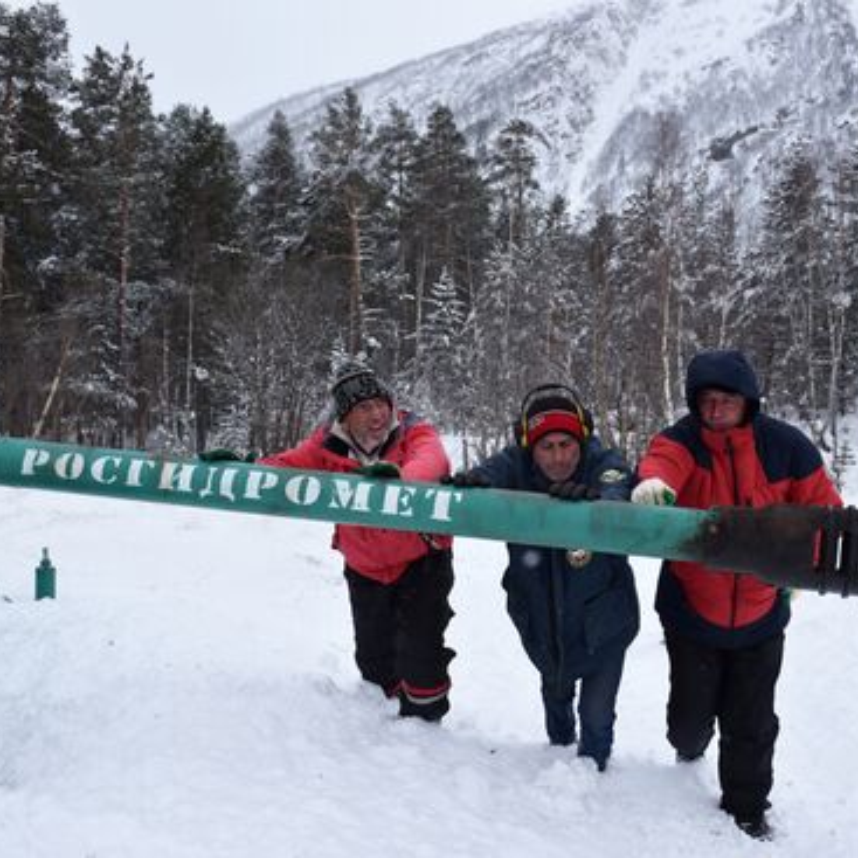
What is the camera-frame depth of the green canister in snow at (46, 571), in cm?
654.9
